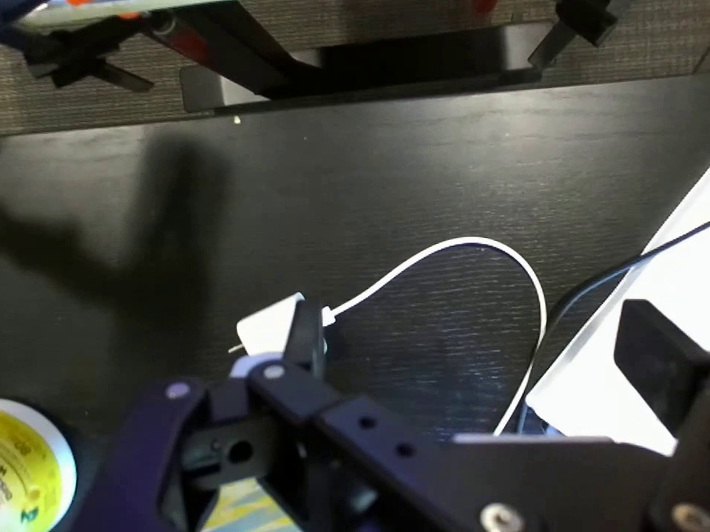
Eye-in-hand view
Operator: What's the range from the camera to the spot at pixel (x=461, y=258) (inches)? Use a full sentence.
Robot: The spot at pixel (x=461, y=258) lies at roughly 13.9 in from the camera.
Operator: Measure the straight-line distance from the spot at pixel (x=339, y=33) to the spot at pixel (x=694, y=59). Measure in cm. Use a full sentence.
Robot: The real-world distance between the spot at pixel (x=339, y=33) and the spot at pixel (x=694, y=59) is approximately 66.1 cm.
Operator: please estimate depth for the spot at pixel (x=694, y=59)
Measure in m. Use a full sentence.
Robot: The spot at pixel (x=694, y=59) has a depth from the camera of 0.988 m.
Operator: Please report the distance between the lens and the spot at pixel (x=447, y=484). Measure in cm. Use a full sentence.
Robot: The camera is separated from the spot at pixel (x=447, y=484) by 7.5 cm.
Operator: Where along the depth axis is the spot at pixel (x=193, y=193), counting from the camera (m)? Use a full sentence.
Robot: The z-distance from the camera to the spot at pixel (x=193, y=193) is 0.364 m.
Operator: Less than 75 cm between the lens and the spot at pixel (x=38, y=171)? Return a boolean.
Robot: true
